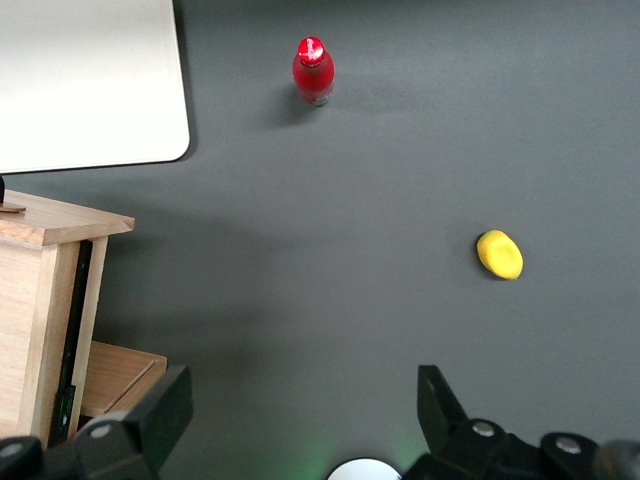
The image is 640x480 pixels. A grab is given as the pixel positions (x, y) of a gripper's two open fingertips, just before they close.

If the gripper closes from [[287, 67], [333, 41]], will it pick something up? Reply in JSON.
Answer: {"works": true}

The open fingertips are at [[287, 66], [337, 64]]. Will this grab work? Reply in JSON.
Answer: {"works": true}

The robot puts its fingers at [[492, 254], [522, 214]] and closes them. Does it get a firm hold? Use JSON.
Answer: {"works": false, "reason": "finger_hits_object"}

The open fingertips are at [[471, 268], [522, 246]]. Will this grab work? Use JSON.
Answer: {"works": true}

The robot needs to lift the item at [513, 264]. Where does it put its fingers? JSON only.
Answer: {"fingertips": [[485, 276], [507, 228]]}

